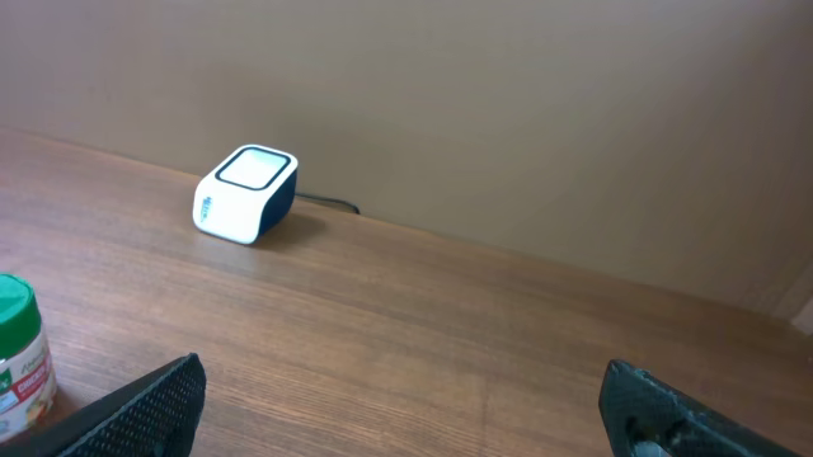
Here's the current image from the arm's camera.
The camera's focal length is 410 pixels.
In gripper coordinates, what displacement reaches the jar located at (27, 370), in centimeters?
Move the gripper 22.2cm left, 10.6cm down and 11.1cm forward.
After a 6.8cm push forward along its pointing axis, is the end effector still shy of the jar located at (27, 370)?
Yes.
